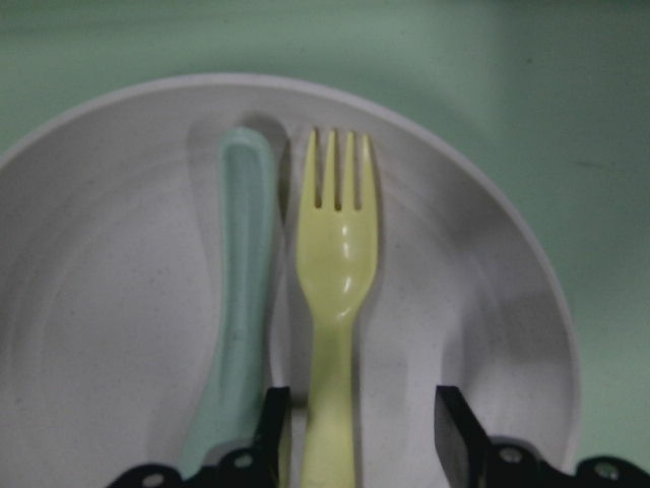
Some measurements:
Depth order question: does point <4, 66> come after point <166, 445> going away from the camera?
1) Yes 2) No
2)
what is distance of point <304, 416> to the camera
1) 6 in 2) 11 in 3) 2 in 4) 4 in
1)
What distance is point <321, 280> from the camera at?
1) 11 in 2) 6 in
2)
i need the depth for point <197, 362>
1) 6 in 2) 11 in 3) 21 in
1)
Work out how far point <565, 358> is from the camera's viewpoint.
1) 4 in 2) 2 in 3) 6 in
3)
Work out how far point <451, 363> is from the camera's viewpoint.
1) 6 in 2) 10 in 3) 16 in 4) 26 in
1)
